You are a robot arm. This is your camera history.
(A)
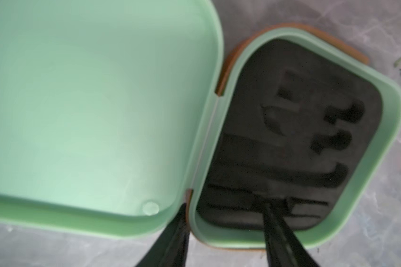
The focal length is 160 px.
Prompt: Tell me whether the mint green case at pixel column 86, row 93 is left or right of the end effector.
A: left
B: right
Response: A

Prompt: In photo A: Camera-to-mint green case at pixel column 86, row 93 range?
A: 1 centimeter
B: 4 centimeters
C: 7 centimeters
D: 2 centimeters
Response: C

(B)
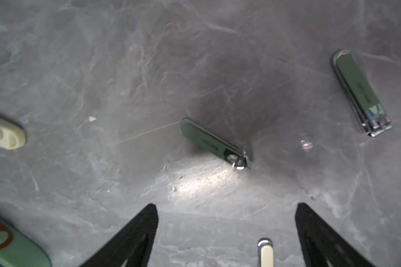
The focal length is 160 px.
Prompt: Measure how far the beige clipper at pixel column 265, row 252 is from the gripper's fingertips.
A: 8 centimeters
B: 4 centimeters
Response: A

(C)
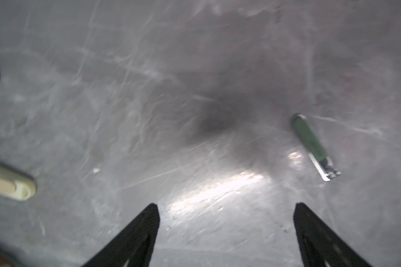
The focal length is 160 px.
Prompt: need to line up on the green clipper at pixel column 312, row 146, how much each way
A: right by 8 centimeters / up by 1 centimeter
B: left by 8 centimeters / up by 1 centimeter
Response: A

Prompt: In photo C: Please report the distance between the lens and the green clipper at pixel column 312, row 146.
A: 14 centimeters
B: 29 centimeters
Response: A

